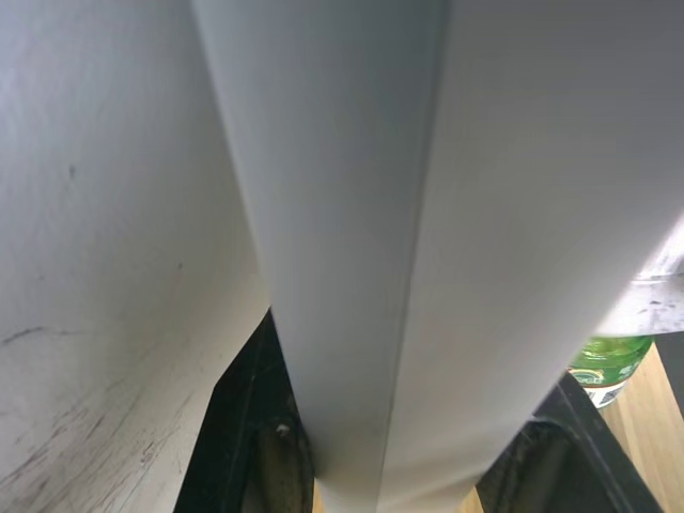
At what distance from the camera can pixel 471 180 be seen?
1.80 inches

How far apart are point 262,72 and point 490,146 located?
0.079 ft

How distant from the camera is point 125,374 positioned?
0.298 feet

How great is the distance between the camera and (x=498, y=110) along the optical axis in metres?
0.042

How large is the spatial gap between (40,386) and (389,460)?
0.200ft

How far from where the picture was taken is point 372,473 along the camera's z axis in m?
0.064

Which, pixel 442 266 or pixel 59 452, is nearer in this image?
pixel 442 266

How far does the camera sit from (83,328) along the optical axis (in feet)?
0.253

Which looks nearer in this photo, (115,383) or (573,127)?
(573,127)

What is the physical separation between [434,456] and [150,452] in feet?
0.270

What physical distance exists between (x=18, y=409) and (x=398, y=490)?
65 mm

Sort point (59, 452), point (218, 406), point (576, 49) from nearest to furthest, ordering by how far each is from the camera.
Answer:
1. point (576, 49)
2. point (218, 406)
3. point (59, 452)

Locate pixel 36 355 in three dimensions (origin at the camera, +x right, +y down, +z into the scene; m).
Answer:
(-0.051, 0.017, 0.070)

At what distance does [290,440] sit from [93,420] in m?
0.051

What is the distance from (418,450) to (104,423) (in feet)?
0.229

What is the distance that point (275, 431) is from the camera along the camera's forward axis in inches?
2.38

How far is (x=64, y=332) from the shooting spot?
0.074 meters

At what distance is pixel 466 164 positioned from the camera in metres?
0.044

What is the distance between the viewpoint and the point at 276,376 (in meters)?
0.064

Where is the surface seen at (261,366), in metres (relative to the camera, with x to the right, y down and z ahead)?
(-0.012, 0.017, 0.063)

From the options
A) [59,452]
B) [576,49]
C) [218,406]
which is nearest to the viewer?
[576,49]

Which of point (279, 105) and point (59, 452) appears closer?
point (279, 105)

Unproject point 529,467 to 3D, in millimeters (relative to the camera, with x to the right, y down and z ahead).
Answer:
(28, 32, 62)
